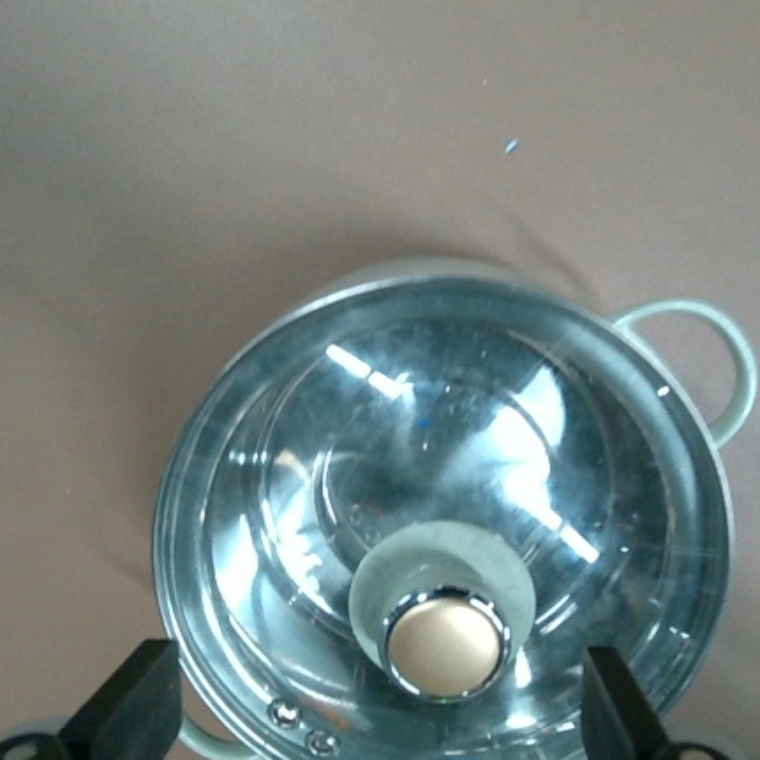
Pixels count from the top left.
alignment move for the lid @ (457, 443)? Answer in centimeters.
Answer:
Right 2.7 centimeters; up 3.4 centimeters
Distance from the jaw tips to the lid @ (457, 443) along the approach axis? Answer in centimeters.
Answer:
Roughly 20.6 centimeters
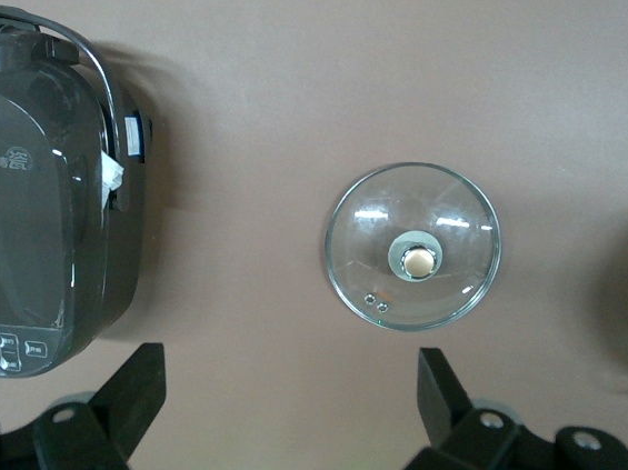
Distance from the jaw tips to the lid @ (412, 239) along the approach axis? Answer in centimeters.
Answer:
Roughly 39.2 centimeters
